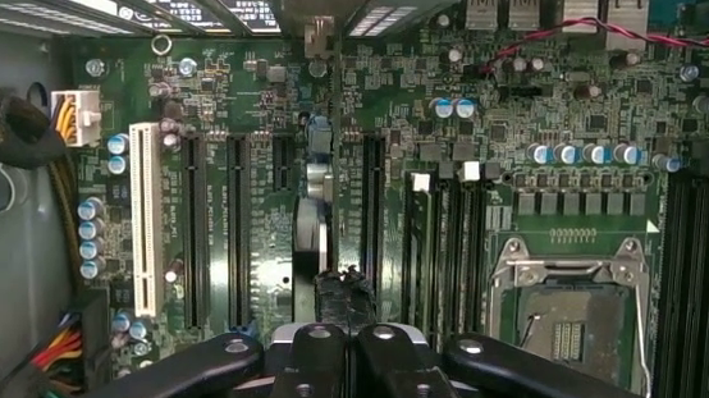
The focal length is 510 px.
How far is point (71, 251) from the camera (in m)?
0.230
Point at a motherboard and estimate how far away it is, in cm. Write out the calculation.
Location: (492, 186)
Edge pixels: (80, 176), (674, 198)
Size in pixels = √((674 − 80)² + (198 − 176)²) = 594 px
Physical size ≈ 27.6 cm
Distance = focal length × physical size ÷ size in pixels = 510 × 27.6 ÷ 594 = 23.7 cm
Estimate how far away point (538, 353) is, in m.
0.238
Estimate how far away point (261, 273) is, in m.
0.235
